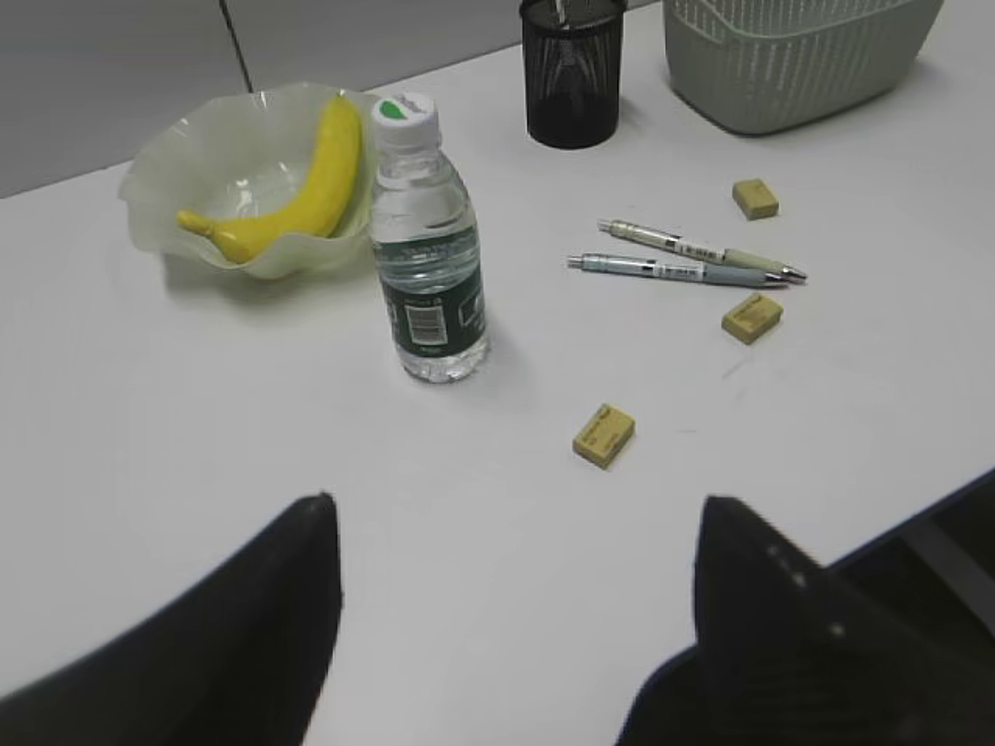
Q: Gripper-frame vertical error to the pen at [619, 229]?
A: Down: 4.7cm
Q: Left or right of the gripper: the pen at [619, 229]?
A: Right
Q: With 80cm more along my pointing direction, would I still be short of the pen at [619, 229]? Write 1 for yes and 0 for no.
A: 0
